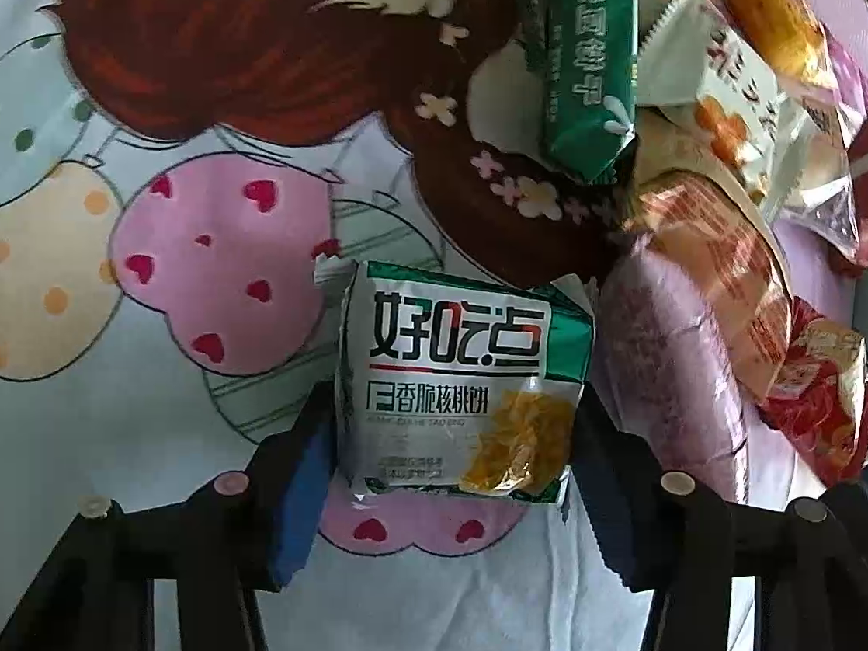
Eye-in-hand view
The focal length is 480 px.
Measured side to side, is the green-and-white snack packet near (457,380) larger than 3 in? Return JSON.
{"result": false}
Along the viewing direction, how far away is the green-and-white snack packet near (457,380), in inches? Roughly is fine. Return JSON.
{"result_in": 4}
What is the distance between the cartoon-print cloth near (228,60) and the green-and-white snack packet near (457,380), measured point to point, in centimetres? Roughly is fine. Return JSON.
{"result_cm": 11}
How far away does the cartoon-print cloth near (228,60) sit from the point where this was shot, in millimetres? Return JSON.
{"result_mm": 124}
